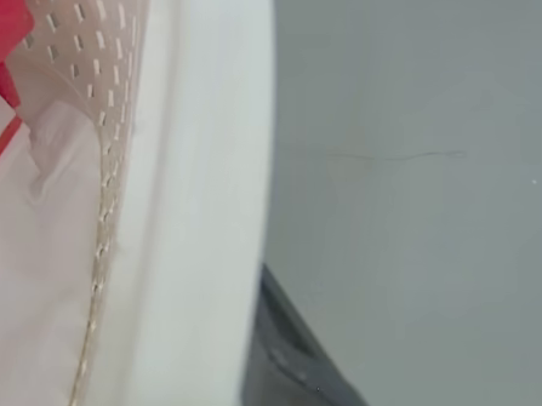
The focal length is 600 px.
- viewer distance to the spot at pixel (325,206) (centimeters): 21.9
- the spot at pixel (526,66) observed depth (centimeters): 24.1
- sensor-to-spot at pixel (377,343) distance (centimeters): 21.7
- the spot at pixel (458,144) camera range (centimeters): 23.2
